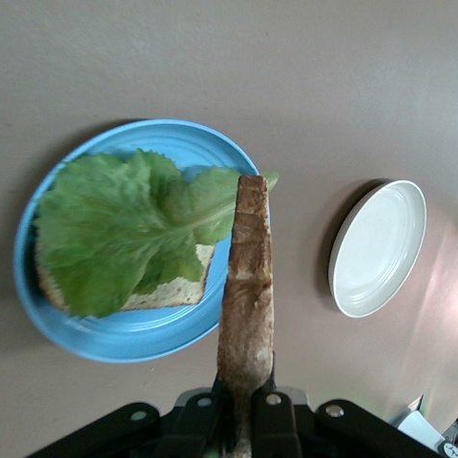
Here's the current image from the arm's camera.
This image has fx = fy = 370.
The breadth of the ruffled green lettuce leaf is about 140 mm.
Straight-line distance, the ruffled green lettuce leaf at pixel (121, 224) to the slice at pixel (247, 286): 153 mm.
